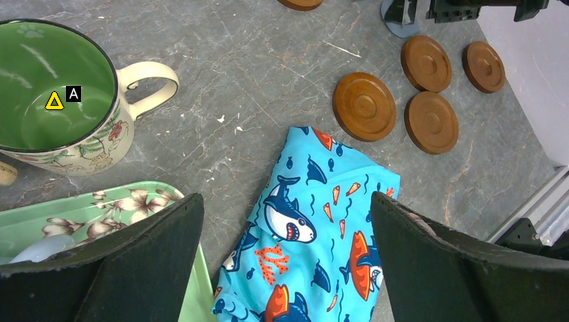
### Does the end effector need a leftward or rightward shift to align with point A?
left

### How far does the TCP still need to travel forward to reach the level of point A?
about 5.8 inches

